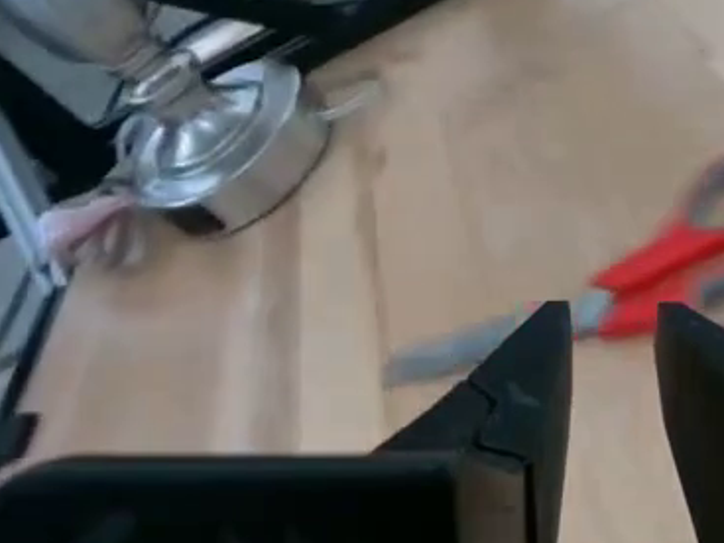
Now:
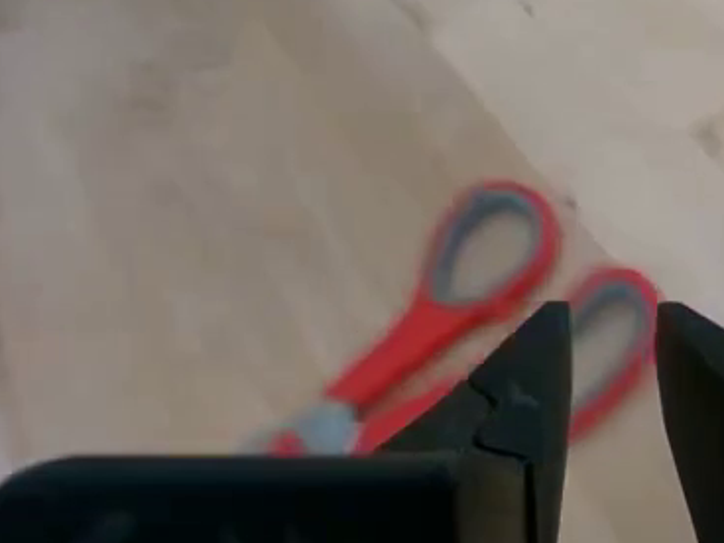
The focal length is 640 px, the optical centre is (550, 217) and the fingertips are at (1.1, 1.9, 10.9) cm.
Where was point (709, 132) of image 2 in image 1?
out of view
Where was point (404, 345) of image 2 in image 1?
[658, 256]
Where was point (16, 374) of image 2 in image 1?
[384, 260]
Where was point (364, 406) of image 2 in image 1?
[623, 294]
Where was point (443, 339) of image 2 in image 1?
[692, 253]
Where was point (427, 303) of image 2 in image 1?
[681, 228]
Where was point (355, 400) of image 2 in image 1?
[615, 289]
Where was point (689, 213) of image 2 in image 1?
out of view
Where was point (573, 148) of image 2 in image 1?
out of view
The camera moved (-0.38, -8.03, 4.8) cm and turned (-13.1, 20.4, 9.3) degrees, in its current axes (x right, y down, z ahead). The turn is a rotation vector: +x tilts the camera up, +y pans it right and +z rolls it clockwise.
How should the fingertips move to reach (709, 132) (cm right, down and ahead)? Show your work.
In image 1: out of view, so can't triangulate
Depth ~ 20.9 cm
Right of the camera = (x - centre x) * depth / focal length = (709 - 550) * 20.9 / 640 = 5.2 cm
Down from the camera = (y - centre y) * depth / focal length = (132 - 217) * 20.9 / 640 = -2.8 cm
Offset = (right, down, depth) - fingertips = (5.2, -2.8, 20.9) - (1.1, 1.9, 10.9) = (4.1, -4.7, 10.0) cm
If I closed now, would that point be between the fingertips? no
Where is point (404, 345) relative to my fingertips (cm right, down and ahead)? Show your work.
In image 1: (658, 256)
Lens distortion: small
Corrected for the turn = (658, 256) rotated by (13.1, -20.4, -9.3) degrees = (420, 108)
Shift in y = 108 - 345 = -237 px
Pixels from centre = 108 - 217 = -109 px
Depth = (focal length * move down - pixels from centre * move ahead) / shift = (640 * (-8.03) - (-109) * 4.8) / (-237) = (-5139.2 - (-523.2)) / (-237) = -4616 / (-237) = 19.5 cm
Right of the camera = (x - centre x) * depth / focal length = (404 - 550) * 19.5 / 640 = -4.4 cm
Down from the camera = (y - centre y) * depth / focal length = (345 - 217) * 19.5 / 640 = 3.9 cm
Offset = (right, down, depth) - fingertips = (-4.4, 3.9, 19.5) - (1.1, 1.9, 10.9) = (-5.5, 2.0, 8.6) cm
If I closed now, would that point be between the fingertips? no
